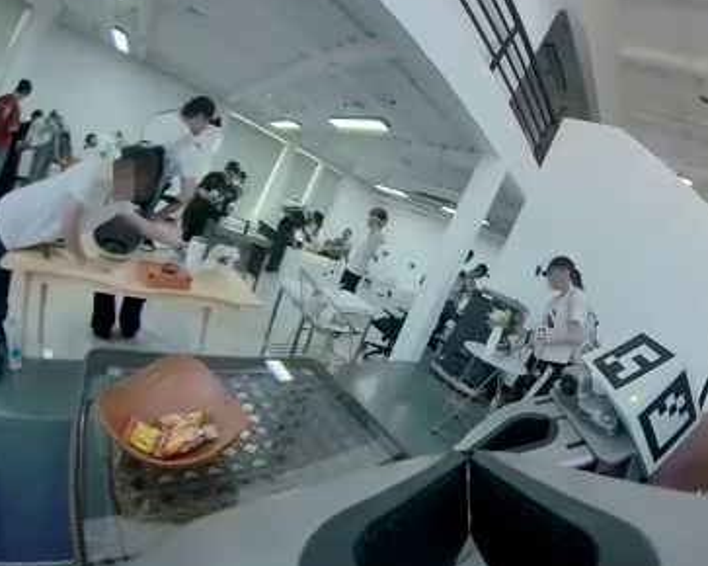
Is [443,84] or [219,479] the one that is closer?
[219,479]

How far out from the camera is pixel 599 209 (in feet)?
8.340

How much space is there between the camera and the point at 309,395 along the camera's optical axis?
793mm

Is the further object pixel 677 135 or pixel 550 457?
pixel 677 135

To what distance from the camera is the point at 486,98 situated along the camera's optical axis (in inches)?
89.99

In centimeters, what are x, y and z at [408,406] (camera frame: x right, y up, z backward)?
(39.4, -98.9, -222.2)

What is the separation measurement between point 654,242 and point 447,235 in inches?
91.58

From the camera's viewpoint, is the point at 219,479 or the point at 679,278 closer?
the point at 219,479

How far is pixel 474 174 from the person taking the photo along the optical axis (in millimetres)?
2922

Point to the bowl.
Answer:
[170, 408]

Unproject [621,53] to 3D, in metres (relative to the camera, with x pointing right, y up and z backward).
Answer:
(3.876, 4.019, -2.854)

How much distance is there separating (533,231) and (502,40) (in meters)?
2.171

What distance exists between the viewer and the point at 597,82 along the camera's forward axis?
10.394 ft

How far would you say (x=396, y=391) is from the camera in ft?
7.988

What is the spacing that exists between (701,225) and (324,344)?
417.1 cm

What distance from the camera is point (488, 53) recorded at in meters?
2.224

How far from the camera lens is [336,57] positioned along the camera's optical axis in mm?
2732

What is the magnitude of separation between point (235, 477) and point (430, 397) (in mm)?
2324
